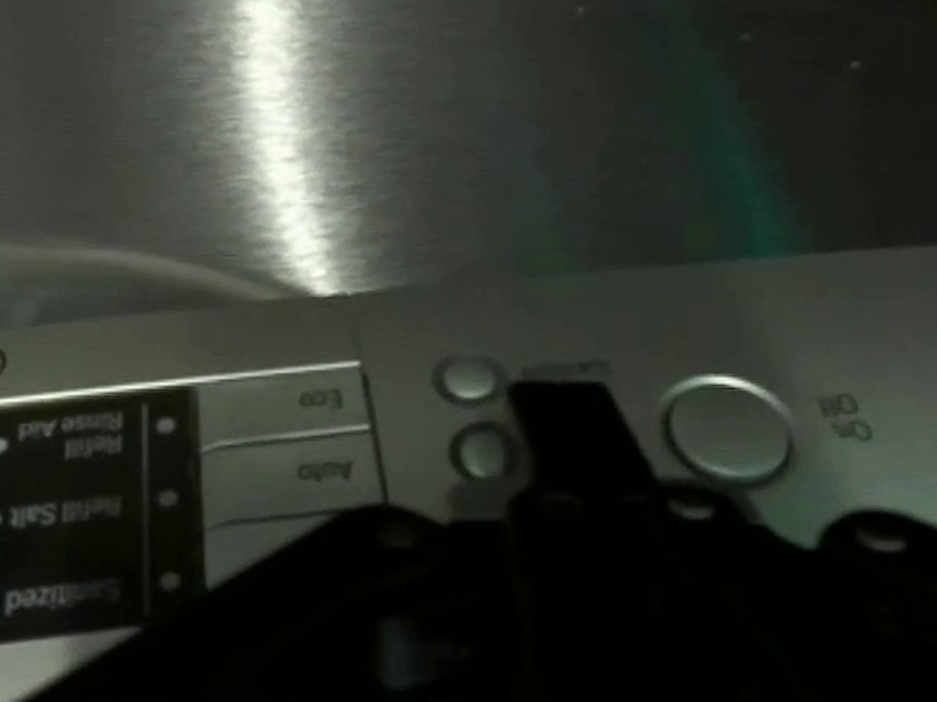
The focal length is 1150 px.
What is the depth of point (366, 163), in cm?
28.3
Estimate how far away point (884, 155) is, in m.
0.275
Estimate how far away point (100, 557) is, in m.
0.180
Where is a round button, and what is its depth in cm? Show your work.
Location: (723, 419)
Edge pixels: (667, 414), (790, 445)
Size in the image = sqrt((790 - 667)**2 + (445 - 414)**2) = 127 px
Actual size ~ 2.1 cm
Depth = focal length * actual size / size in the image = 1150 * 2.1 / 127 = 19.0 cm
